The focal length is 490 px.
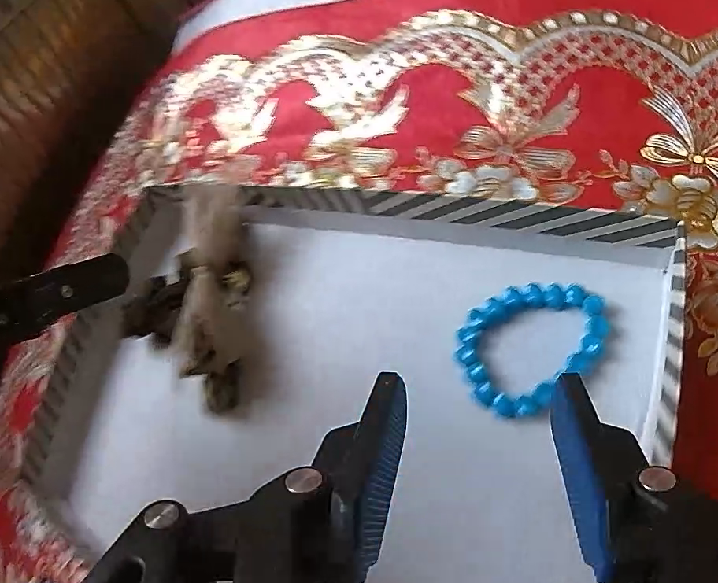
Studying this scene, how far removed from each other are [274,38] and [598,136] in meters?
0.271

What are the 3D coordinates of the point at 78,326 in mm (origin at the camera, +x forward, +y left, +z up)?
(288, 192, -25)

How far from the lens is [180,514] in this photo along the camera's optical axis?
75mm

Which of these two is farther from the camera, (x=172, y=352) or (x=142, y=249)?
(x=142, y=249)

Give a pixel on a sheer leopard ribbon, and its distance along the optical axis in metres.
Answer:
[207,330], 0.238 metres

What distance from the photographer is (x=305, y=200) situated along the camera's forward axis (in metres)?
0.256

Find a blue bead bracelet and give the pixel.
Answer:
[534,349]

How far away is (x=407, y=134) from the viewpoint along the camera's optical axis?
28.9cm

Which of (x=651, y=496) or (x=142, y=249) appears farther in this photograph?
(x=142, y=249)

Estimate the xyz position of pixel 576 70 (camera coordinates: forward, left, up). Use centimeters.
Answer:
(24.1, -12.2, 13.0)

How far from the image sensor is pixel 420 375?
8.27 inches

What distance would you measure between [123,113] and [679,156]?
26.48 inches

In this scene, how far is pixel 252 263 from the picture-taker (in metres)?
0.286

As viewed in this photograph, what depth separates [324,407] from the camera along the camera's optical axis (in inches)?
8.74

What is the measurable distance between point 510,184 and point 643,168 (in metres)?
0.073

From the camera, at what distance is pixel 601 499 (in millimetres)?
69

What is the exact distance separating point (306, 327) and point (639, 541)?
20.1 cm

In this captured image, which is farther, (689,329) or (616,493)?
(689,329)

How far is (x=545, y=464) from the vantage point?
17.0 centimetres
